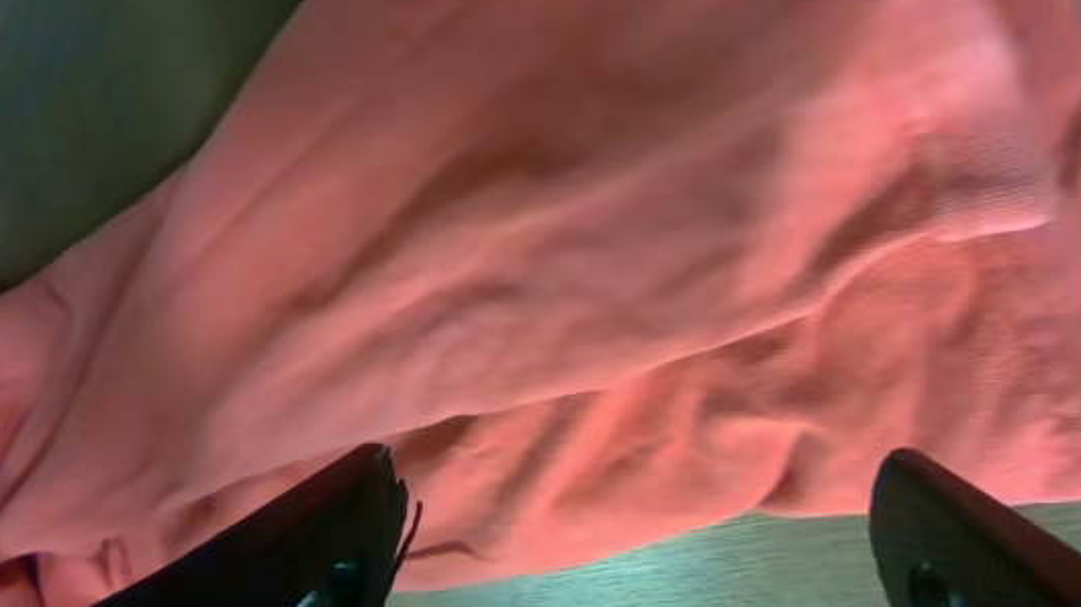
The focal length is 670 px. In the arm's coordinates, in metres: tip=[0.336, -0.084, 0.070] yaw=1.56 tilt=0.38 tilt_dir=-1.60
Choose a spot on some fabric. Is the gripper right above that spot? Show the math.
Fabric: pixel (638, 225)
Spot straight below the gripper: (754, 265)
Offset right in the picture ≈ -0.029 m
Offset up in the picture ≈ 0.005 m
Picture right, in the arm's axes = (cos(yaw), sin(yaw)) = (cos(1.56), sin(1.56)) = (0.011, 1.000)
Picture up, in the arm's axes = (-sin(yaw), cos(yaw)) = (-1.000, 0.011)
Move = offset right × picture right + offset up × picture up = -0.029 × (0.011, 1.000) + 0.005 × (-1.000, 0.011) = (-0.005, -0.029) m
Goal = tip + move = (0.336, -0.084) + (-0.005, -0.029) = (0.331, -0.113) m
Length of the move = √((-0.005)² + (-0.029)²) = 0.029 m
Lined up (within 0.02 m)? 0.029 ≥ 0.02, so no
